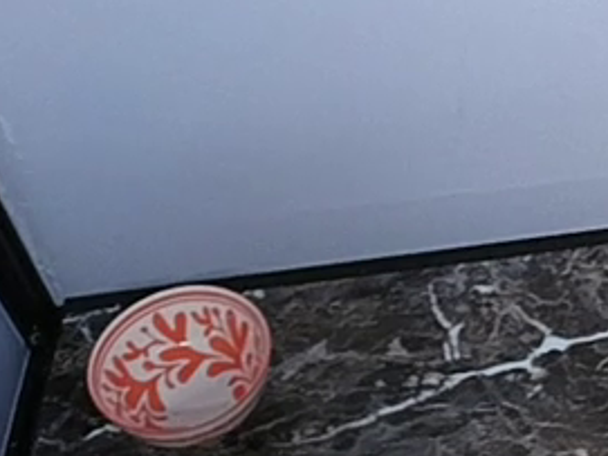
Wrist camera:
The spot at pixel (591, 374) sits 461 mm from the camera.
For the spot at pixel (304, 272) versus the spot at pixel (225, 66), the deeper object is the spot at pixel (304, 272).
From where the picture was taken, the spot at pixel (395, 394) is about 477 mm away.
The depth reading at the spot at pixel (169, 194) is 554 mm.
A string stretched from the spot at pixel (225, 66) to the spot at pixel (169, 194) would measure 113 mm.
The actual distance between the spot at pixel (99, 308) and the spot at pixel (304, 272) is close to 164 mm.
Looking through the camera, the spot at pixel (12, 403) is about 570 mm away.
